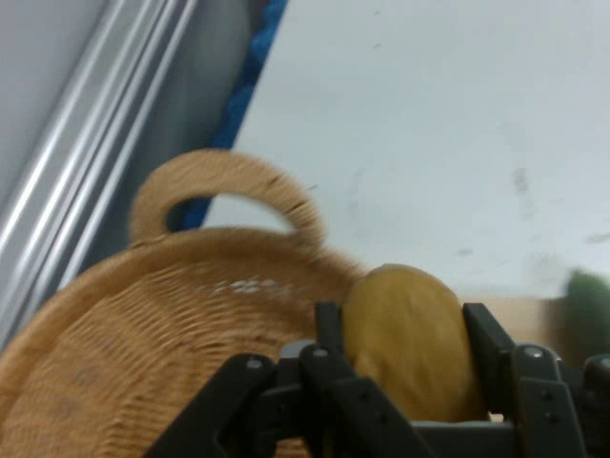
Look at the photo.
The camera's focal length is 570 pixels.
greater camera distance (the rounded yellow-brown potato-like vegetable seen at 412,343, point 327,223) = point 327,223
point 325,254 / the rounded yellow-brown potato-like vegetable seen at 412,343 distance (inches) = 7
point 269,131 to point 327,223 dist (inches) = 4
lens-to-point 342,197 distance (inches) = 16
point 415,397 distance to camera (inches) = 6
